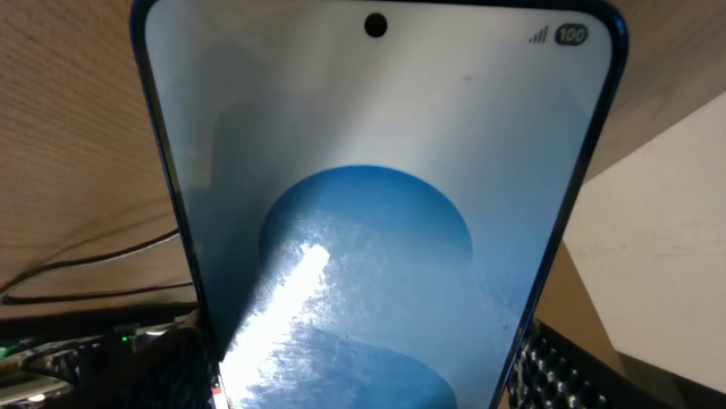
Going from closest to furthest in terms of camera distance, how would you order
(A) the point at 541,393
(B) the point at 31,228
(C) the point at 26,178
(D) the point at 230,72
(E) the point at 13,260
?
1. (D) the point at 230,72
2. (A) the point at 541,393
3. (C) the point at 26,178
4. (B) the point at 31,228
5. (E) the point at 13,260

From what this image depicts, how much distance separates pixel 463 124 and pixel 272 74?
0.105ft

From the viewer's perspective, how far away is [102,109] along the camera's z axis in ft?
0.41

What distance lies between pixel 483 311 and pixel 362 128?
0.05m

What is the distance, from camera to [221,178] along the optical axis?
68 millimetres

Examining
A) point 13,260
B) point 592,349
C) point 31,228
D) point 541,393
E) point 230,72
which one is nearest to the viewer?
point 230,72

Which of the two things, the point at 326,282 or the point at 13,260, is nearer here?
the point at 326,282

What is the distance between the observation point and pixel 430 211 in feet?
0.23

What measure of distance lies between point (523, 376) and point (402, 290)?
38mm

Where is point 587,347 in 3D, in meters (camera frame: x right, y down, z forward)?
(0.506, 0.324, 0.835)

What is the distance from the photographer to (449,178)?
2.57 inches

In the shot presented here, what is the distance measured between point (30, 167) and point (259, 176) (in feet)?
0.45

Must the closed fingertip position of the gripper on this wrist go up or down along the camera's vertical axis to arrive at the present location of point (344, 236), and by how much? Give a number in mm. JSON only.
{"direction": "up", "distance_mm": 28}

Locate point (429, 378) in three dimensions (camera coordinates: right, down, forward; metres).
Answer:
(0.015, 0.042, 0.089)

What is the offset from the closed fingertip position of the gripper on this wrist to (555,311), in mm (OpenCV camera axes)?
(447, 218, 768)

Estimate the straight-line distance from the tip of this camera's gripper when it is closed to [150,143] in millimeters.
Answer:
122

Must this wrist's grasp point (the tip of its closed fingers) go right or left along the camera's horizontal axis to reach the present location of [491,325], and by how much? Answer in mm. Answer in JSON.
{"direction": "right", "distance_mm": 29}

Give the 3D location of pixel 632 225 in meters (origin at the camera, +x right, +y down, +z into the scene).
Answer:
(0.439, 0.034, 0.601)

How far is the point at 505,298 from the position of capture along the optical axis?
77mm

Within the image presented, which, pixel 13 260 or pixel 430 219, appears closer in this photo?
pixel 430 219

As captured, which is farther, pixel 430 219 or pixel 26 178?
pixel 26 178

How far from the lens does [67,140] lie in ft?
0.44

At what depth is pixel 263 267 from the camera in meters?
0.08

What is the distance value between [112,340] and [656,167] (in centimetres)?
74.5

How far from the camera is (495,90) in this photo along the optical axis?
0.06m

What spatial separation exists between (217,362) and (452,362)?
59 millimetres

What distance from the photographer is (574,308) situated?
2.814 ft
